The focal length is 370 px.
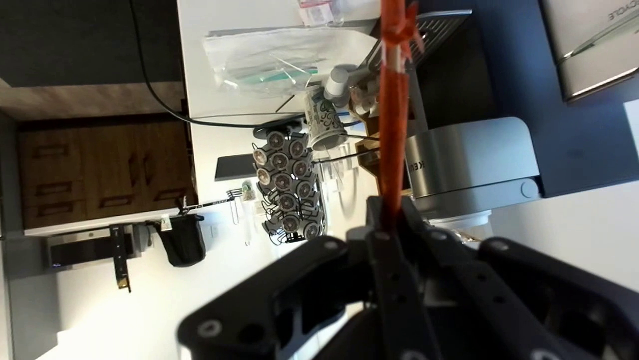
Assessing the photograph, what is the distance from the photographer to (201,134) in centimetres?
103.6

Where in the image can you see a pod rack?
(287, 184)

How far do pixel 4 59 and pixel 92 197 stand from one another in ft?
3.761

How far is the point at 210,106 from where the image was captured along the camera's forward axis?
821 mm

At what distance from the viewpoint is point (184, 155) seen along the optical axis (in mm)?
3149

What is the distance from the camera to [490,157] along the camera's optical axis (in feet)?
1.663

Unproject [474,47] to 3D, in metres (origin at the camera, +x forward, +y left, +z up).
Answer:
(0.548, -0.227, 0.200)

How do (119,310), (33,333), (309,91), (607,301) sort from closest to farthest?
(607,301), (309,91), (33,333), (119,310)

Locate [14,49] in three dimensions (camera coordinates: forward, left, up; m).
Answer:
(1.982, 1.665, 0.713)

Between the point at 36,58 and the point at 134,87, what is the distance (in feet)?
2.060

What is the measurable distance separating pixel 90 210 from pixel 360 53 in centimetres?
290.9

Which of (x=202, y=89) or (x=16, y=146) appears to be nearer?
(x=202, y=89)

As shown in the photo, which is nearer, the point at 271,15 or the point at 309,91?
the point at 271,15

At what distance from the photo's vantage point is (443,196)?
51.6 centimetres

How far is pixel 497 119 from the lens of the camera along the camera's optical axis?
0.517 metres

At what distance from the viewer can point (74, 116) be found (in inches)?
115.66

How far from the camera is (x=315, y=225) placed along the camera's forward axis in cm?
100.0

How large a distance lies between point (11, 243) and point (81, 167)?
2.259 feet
